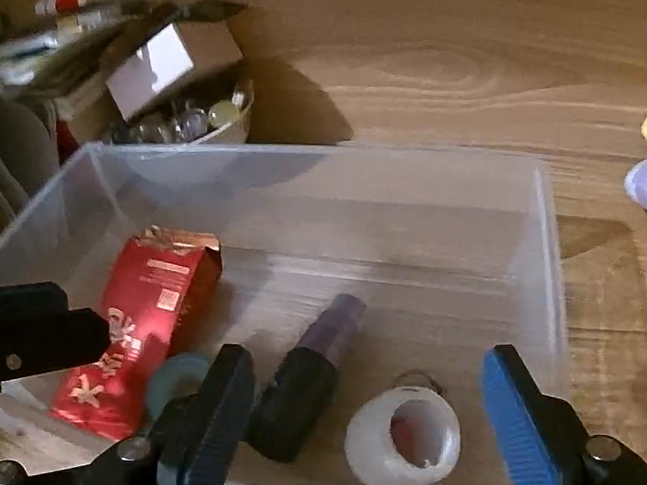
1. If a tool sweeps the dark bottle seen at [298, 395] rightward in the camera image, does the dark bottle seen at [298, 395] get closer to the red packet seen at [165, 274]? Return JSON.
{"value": "no"}
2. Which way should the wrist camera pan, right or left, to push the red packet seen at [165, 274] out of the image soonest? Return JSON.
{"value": "right"}
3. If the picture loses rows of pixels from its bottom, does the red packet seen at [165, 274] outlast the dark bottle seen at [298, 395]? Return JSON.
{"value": "yes"}
